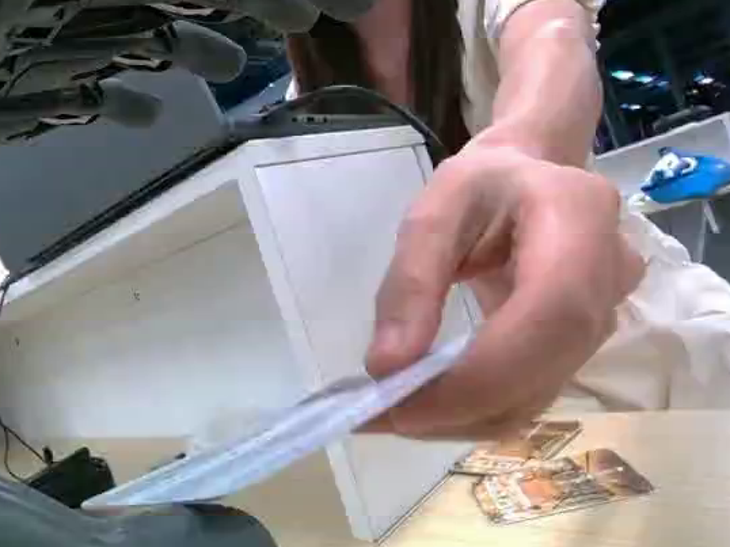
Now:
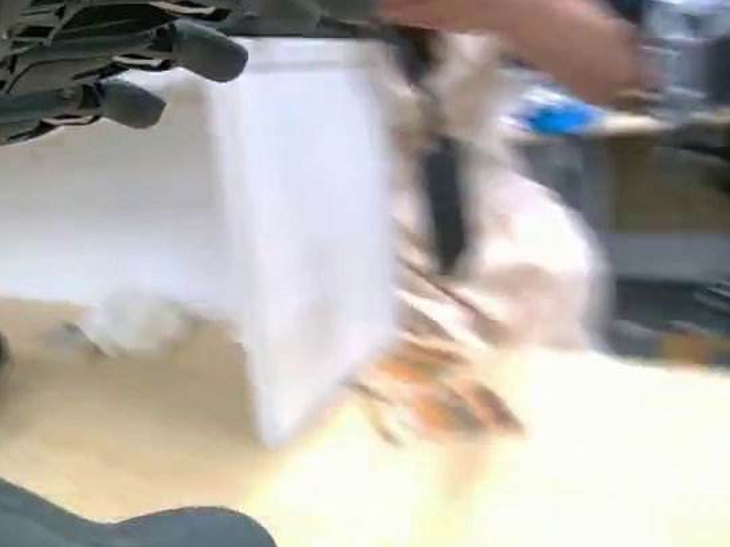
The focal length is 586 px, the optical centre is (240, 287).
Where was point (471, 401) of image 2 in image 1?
[587, 466]
